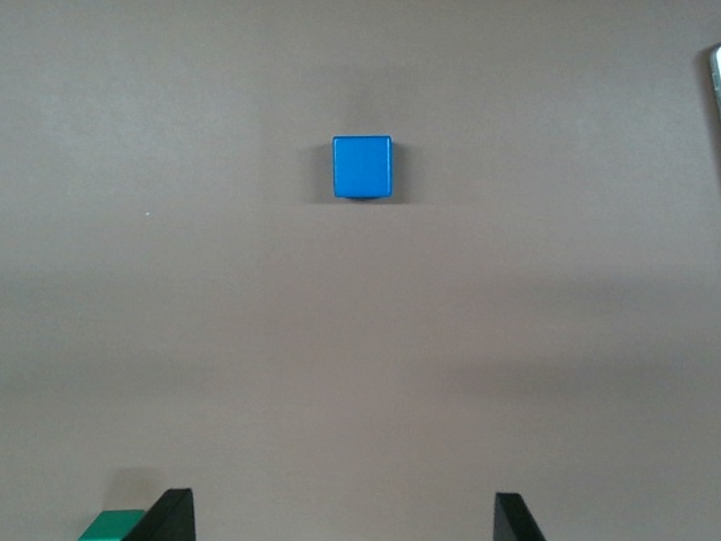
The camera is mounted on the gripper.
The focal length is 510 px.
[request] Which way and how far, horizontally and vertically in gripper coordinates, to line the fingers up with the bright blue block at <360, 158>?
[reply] 0.5 centimetres left, 16.3 centimetres up
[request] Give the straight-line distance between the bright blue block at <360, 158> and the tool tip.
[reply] Approximately 32.8 centimetres
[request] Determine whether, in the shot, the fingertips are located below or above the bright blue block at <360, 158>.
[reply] Below
